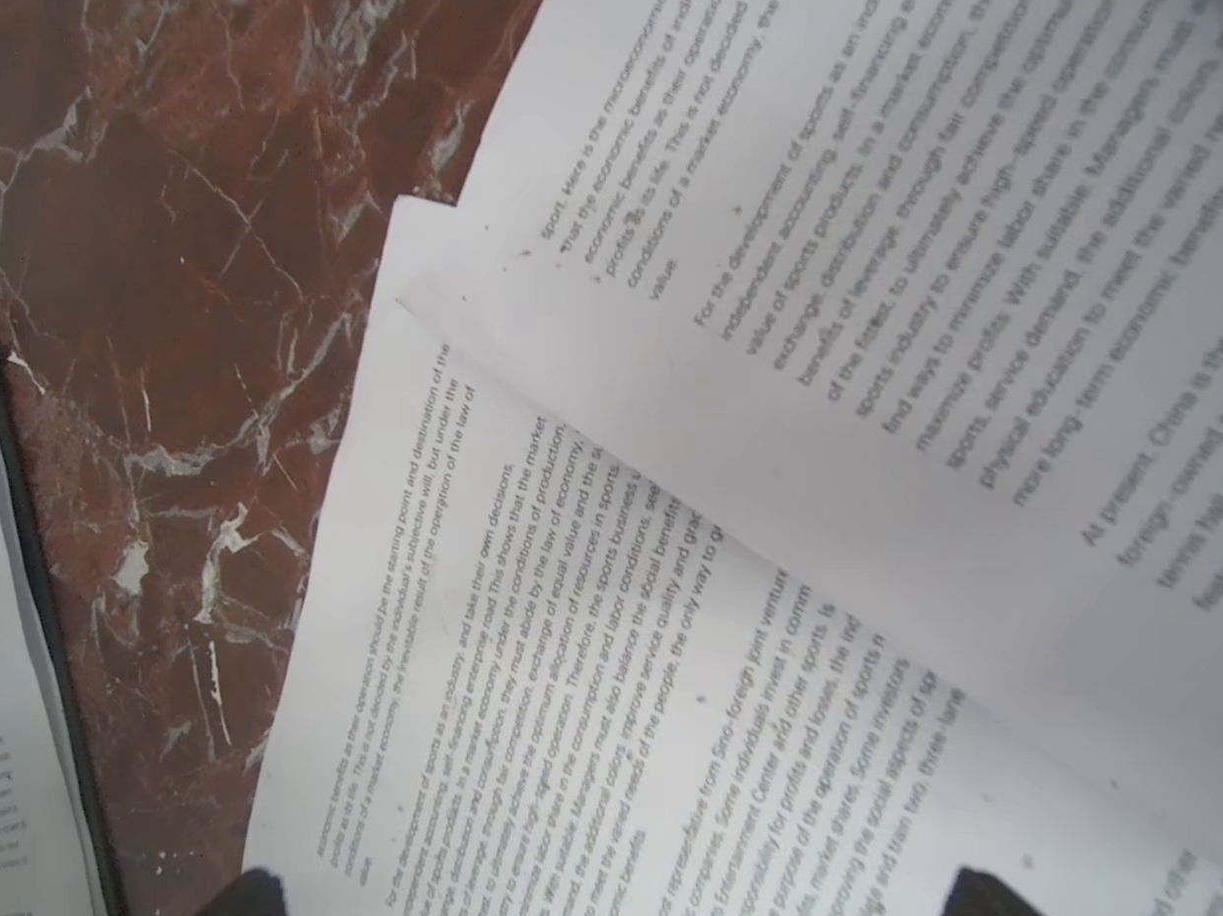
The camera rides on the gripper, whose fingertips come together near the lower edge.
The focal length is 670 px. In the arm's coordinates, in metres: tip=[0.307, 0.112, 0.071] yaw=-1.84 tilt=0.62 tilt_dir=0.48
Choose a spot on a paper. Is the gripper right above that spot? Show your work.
Paper: at (931, 254)
Where the gripper would land: (720, 751)
Gap right in the image: about 0.041 m
Gap up in the image: about 0.099 m
Image right, in the arm's axes = (cos(yaw), sin(yaw)) = (cos(-1.84), sin(-1.84)) = (-0.266, -0.964)
Image up, in the arm's axes = (-sin(yaw), cos(yaw)) = (0.964, -0.266)
Move = gap right * image right + gap up * image up = 0.041 * (-0.266, -0.964) + 0.099 * (0.964, -0.266) = (0.085, -0.066) m
Goal = tip + move = (0.307, 0.112) + (0.085, -0.066) = (0.392, 0.046) m
Distance to move = sqrt(0.085^2 + (-0.066)^2) = 0.108 m
Lined up (within 0.02 m)? 0.108 >= 0.02, so no
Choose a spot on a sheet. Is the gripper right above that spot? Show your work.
Sheet: at (628, 805)
Where the gripper would land: (720, 751)
Gap right in the image: about -0.023 m
Gap up in the image: about -0.016 m
Image right, in the arm's axes = (cos(yaw), sin(yaw)) = (cos(-1.84), sin(-1.84)) = (-0.266, -0.964)
Image up, in the arm's axes = (-sin(yaw), cos(yaw)) = (0.964, -0.266)
Move = gap right * image right + gap up * image up = -0.023 * (-0.266, -0.964) + (-0.016) * (0.964, -0.266) = (-0.009, 0.026) m
Goal = tip + move = (0.307, 0.112) + (-0.009, 0.026) = (0.298, 0.138) m
Distance to move = sqrt((-0.009)^2 + 0.026^2) = 0.028 m
Lined up (within 0.02 m)? 0.028 >= 0.02, so no
